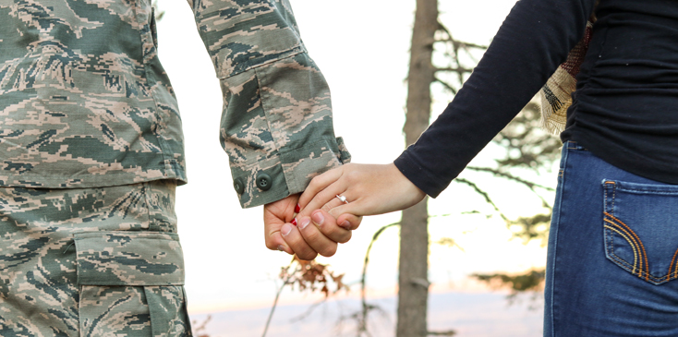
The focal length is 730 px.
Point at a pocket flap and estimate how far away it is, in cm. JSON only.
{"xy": [129, 258], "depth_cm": 99.9}
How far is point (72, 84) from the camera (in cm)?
100.6
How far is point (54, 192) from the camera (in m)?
0.989
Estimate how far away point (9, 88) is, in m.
0.995
